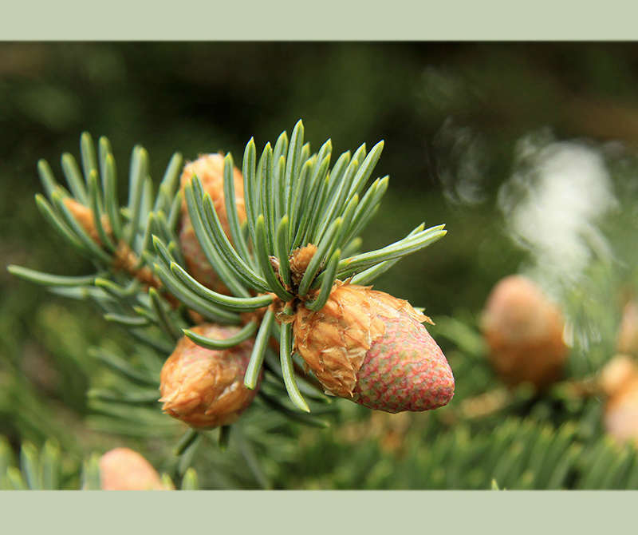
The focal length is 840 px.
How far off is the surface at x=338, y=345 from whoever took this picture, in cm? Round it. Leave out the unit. 10
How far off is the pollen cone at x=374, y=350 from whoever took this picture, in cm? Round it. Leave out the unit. 10
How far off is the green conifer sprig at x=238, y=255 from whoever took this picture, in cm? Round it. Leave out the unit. 11
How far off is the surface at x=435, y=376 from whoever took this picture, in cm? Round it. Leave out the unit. 10
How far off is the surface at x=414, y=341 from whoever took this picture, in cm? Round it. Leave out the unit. 10
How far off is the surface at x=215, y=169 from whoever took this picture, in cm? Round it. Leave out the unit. 12
